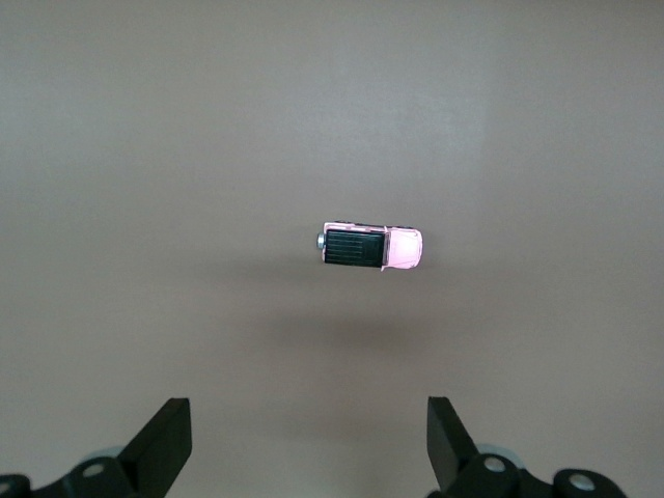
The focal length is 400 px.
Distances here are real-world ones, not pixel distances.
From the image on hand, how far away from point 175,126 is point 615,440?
738 millimetres

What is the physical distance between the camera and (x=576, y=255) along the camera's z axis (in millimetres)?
519

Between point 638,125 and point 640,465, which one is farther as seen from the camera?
point 640,465

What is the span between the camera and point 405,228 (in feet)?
1.670

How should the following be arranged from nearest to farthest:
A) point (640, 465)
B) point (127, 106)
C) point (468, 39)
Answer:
point (468, 39), point (127, 106), point (640, 465)

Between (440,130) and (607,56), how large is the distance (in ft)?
0.696

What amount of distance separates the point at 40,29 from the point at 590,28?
2.240ft

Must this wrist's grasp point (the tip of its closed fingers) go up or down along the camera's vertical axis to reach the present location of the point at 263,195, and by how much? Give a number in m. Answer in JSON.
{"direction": "up", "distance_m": 0.139}

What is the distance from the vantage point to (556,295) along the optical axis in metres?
0.529

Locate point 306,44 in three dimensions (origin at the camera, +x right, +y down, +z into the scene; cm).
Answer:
(-3.6, -26.0, 49.6)

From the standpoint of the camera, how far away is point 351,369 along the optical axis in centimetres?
56.4

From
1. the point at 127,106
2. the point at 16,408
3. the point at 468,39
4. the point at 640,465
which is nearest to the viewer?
the point at 468,39

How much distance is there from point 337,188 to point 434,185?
12.4 cm

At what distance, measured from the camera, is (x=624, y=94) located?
19.05 inches

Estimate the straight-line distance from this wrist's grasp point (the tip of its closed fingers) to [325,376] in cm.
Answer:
41.8

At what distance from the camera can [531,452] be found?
56.8 centimetres

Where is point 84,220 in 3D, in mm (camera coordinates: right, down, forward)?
(-347, -46, 552)

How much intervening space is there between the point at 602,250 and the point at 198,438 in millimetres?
622

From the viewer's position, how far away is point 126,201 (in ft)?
1.785

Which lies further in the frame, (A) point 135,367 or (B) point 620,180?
(A) point 135,367

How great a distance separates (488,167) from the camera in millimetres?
508

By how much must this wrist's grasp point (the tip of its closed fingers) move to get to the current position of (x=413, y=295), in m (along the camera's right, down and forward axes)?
(0.115, -0.006, 0.377)

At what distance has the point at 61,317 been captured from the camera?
1.897ft

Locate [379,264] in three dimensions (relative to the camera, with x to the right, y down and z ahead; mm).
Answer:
(54, 13, 491)

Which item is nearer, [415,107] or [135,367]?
[415,107]

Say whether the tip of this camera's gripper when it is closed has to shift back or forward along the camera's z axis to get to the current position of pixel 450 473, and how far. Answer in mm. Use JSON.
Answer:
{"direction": "back", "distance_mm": 44}

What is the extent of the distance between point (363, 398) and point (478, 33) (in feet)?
1.636
